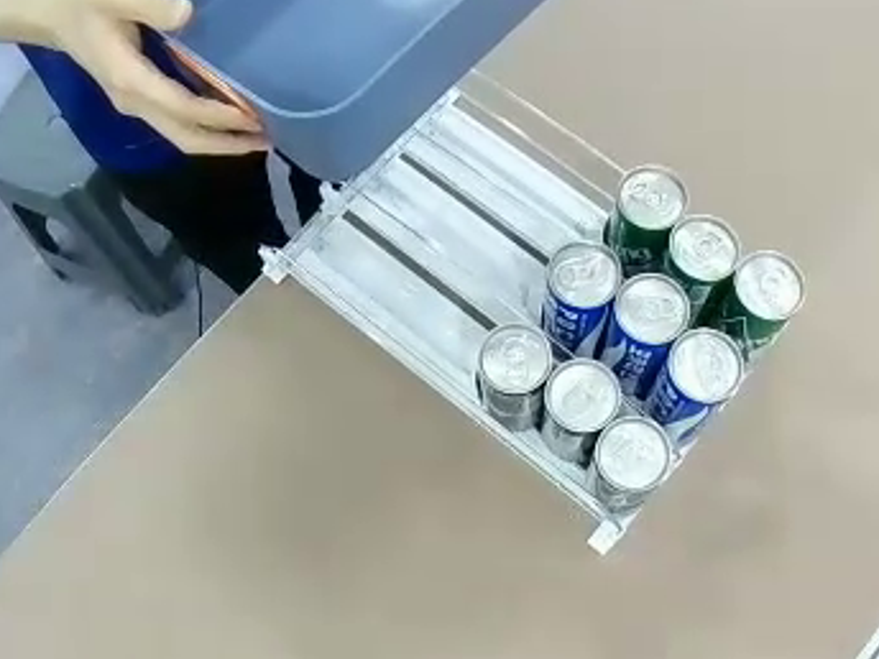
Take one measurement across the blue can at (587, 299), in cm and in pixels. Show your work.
Physical size: about 4.4 cm
Opposite edges: (547, 294), (610, 302)
Apparent size = sqrt((610 - 547)^2 + (302 - 294)^2) = 64 px
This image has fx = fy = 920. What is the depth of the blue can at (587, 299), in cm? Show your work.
Depth = focal length * physical size / apparent size = 920 * 4.4 / 64 = 63.3 cm
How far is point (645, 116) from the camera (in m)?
0.786
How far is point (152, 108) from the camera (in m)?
0.519
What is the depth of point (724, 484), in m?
0.706
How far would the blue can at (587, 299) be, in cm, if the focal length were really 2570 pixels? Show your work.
Depth = focal length * physical size / apparent size = 2570 * 4.4 / 64 = 176.7 cm
